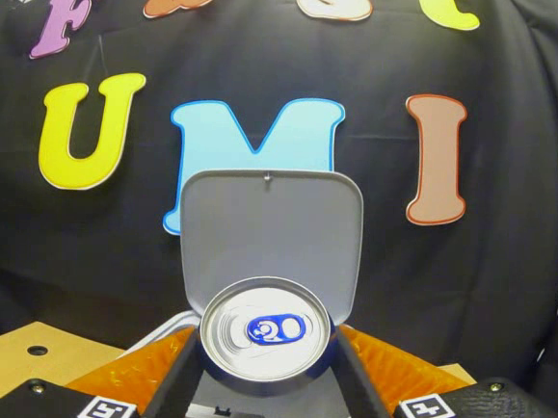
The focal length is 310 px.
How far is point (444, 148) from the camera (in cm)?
54.0
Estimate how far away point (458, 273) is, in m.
0.565
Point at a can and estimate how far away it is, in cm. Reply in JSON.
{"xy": [264, 328], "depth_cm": 12.6}
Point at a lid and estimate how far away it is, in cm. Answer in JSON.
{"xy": [273, 222], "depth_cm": 30.4}
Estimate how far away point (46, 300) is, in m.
0.619
